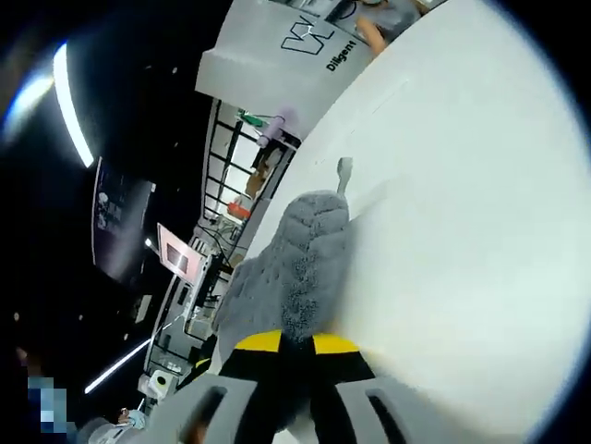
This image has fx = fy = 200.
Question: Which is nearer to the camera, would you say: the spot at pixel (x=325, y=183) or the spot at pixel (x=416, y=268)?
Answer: The spot at pixel (x=416, y=268).

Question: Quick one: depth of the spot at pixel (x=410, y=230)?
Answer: 13.1 cm.

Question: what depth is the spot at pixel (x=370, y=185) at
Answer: 21.3 cm.

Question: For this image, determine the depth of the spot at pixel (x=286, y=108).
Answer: 241.9 cm.

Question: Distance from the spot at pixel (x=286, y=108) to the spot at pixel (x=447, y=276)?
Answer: 303.0 cm.

